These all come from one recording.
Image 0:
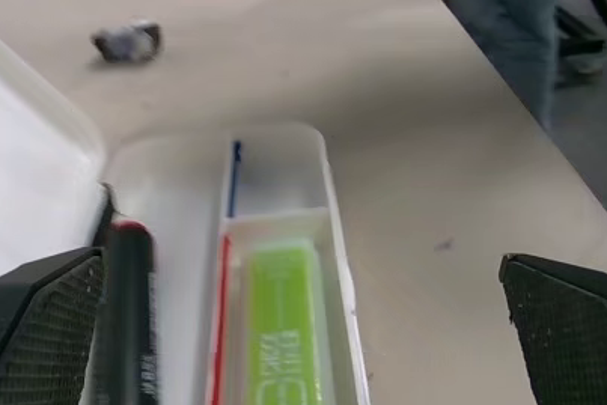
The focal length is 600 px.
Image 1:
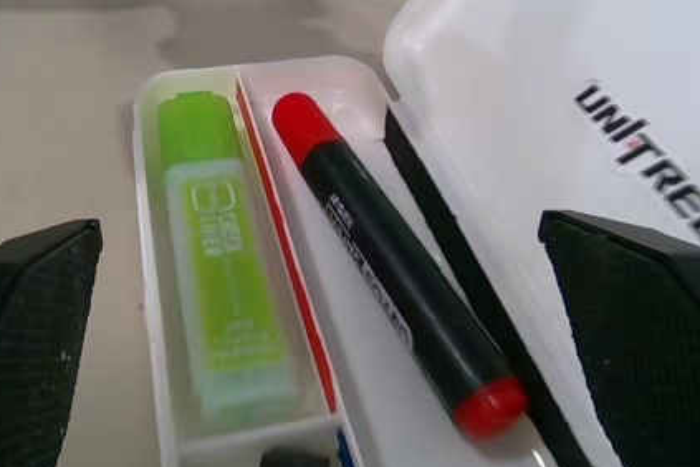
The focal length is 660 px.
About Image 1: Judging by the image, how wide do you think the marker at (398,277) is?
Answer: 1.8 cm
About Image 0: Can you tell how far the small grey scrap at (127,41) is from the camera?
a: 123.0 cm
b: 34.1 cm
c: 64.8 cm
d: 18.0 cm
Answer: b
